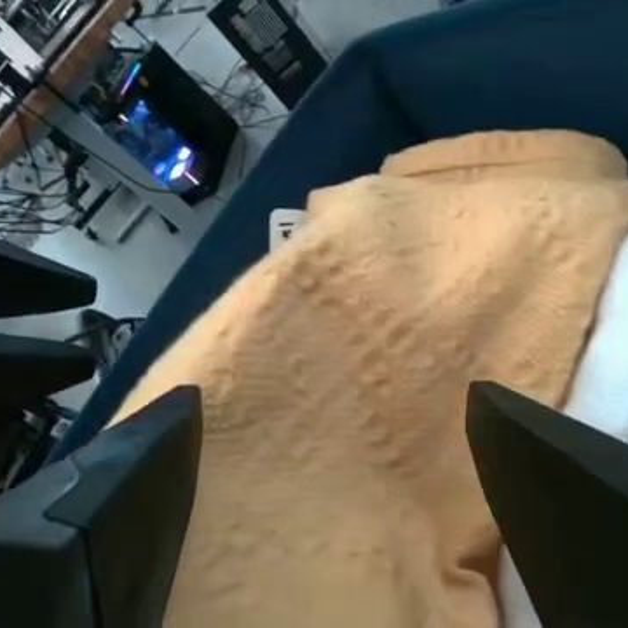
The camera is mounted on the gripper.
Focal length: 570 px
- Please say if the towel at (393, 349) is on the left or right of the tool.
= right
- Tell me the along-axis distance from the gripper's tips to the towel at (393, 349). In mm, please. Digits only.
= 53
